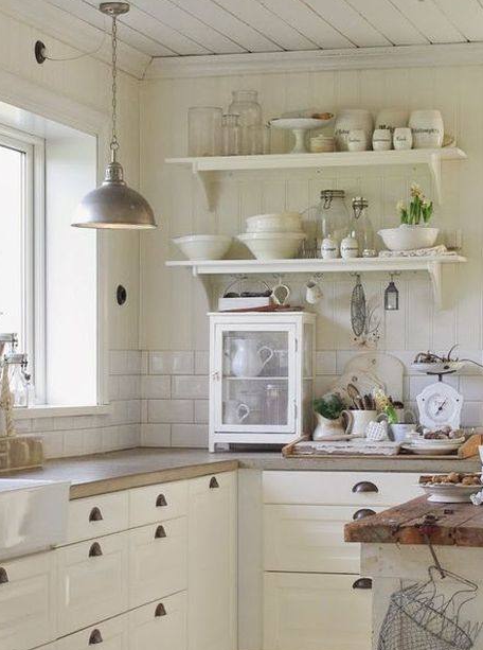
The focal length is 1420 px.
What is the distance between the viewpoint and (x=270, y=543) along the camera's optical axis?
18.1 feet

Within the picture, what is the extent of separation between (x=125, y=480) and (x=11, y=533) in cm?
89

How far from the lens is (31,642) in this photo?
3.89m

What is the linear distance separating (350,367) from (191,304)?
0.78 meters

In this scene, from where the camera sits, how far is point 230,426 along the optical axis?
5.92 metres

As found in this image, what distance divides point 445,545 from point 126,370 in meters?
3.01

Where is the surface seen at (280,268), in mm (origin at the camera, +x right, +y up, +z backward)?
(162, 235, -5952)

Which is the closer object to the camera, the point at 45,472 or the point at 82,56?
the point at 45,472

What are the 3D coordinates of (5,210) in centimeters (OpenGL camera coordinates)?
(-93, 45, -560)

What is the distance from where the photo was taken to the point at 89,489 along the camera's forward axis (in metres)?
4.27

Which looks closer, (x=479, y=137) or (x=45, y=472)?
(x=45, y=472)

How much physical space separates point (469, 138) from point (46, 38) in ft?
5.97

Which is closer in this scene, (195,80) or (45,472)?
(45,472)

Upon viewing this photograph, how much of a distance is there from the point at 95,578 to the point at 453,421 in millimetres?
2024

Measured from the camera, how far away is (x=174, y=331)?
631cm

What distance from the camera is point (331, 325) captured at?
608cm

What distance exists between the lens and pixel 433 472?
5355 mm

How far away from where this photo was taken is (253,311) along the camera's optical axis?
5.95m

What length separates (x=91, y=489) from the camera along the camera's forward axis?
4285 mm

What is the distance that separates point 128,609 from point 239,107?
2445 mm

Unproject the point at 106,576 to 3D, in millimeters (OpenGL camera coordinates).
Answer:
(-421, -782, -4410)
